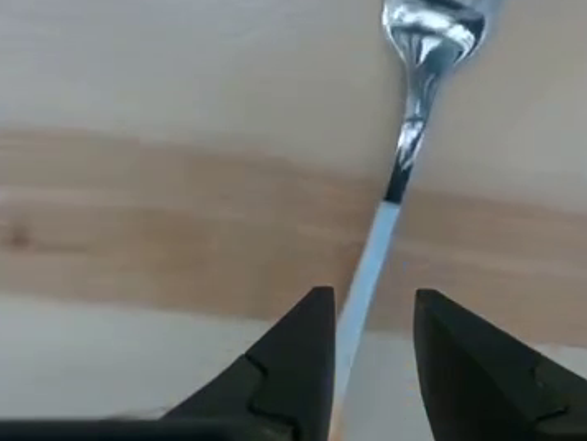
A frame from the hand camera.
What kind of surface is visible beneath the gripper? The surface is made of wood, with lighter and darker bands.
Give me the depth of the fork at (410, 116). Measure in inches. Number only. 4.5
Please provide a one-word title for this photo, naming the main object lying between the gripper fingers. Fork
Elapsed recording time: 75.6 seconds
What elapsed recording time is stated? The stated elapsed recording time is 75.6 seconds.
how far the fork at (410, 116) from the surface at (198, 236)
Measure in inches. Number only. 2.2
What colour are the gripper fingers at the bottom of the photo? The gripper fingers are black.
